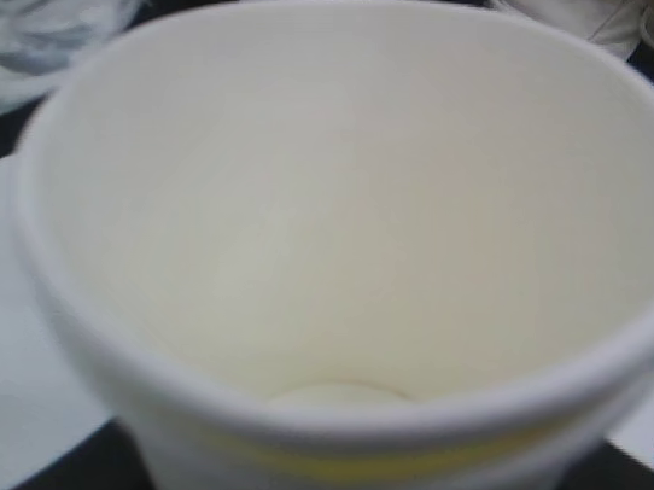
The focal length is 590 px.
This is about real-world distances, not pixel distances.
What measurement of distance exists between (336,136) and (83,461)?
79 mm

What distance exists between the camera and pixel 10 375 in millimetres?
287

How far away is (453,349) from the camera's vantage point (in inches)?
5.63

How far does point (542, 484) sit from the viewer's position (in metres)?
0.073

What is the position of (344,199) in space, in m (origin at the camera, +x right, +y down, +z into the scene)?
(0.004, -0.010, 0.137)

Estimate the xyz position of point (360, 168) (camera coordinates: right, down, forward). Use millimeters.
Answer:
(7, -17, 132)

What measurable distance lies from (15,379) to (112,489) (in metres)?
0.247

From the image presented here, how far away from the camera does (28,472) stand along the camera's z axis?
24.6 cm

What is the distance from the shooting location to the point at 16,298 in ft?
1.087

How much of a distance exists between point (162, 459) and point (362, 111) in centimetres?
7.8

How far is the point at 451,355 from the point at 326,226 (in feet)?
0.143

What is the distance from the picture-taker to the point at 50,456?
25.1cm

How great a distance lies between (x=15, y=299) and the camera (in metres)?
0.330

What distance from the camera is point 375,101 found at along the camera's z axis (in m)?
0.124

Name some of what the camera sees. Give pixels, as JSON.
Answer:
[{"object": "cup", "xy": [357, 267]}]
